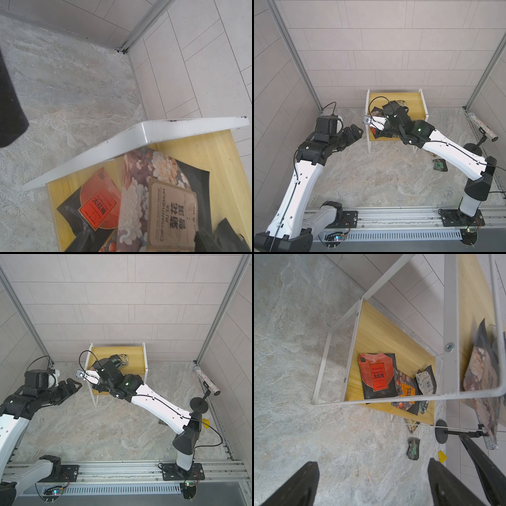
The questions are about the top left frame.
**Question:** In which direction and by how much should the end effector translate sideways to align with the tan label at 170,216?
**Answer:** Right 16 millimetres.

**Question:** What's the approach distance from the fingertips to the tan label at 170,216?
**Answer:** 12 millimetres.

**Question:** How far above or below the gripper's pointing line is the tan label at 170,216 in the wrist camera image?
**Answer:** Up 2 millimetres.

